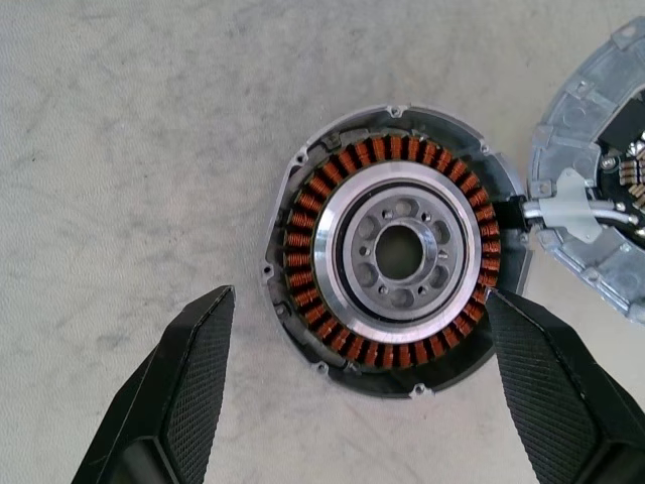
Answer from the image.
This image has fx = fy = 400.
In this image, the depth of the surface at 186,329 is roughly 0.076 meters.
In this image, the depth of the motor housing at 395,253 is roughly 0.133 meters.
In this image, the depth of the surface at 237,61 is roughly 0.125 meters.
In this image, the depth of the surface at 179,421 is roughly 0.065 meters.
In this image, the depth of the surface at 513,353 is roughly 0.087 meters.
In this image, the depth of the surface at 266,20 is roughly 0.128 meters.
